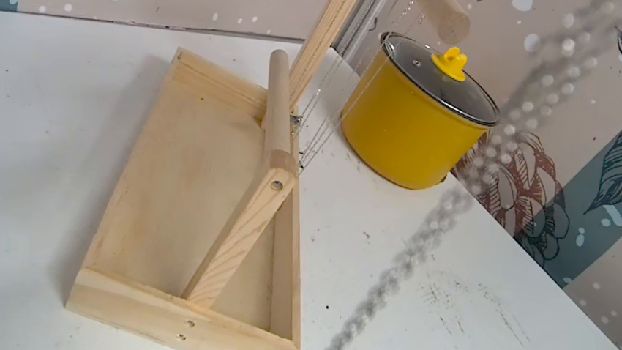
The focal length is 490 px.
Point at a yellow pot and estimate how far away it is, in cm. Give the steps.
Pixel: (420, 110)
Edges: (363, 159), (462, 55)
Span in pixels = sqrt((462 - 363)^2 + (159 - 55)^2) = 144 px
Real span ≈ 16.7 cm
Distance = focal length * real span / span in pixels = 490 * 16.7 / 144 = 56.8 cm
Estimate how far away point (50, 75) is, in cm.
47.0
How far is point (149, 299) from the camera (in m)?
0.304
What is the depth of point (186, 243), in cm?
39.4
